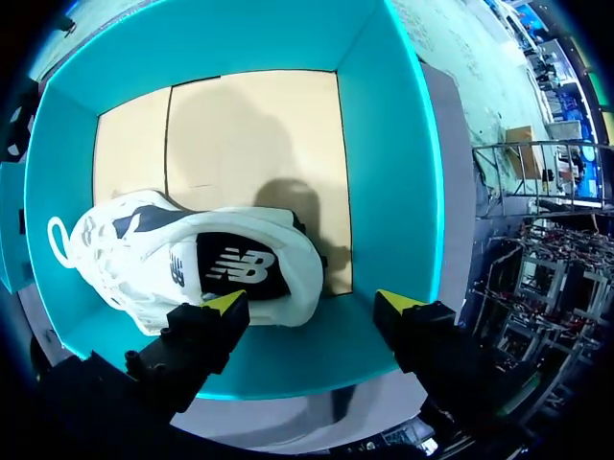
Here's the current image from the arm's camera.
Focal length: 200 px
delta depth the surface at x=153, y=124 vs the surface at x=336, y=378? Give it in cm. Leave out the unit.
6.3
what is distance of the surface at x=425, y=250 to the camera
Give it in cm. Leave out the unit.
11.3
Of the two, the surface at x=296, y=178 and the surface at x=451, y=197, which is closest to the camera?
surface at x=296, y=178
